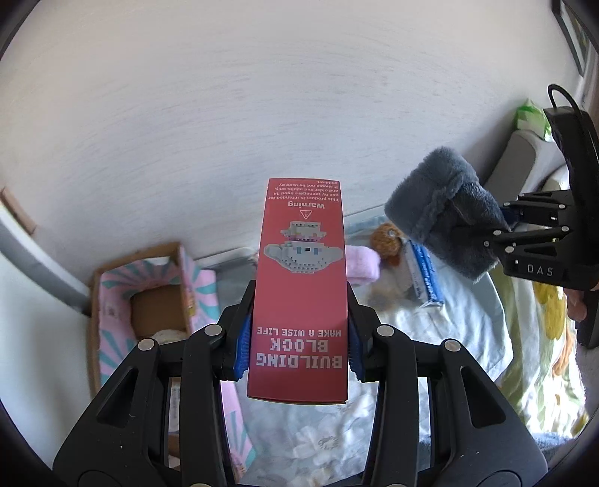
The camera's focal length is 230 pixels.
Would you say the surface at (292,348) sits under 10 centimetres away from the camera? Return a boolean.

True

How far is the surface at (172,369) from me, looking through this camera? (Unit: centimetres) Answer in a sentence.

The surface at (172,369) sits about 6.4 centimetres away.

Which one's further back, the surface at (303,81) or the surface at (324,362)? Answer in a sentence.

My answer is the surface at (303,81).

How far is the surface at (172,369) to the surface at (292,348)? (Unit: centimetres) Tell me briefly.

Straight line: 4.8 centimetres.

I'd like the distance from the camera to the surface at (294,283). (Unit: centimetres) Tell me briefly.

Close to 9.8 centimetres.

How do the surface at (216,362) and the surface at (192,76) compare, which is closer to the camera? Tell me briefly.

Going with the surface at (216,362).

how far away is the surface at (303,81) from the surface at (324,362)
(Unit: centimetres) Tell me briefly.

Approximately 26.4 centimetres.

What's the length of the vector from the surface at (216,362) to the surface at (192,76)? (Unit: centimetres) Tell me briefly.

Somewhere around 23.6 centimetres.

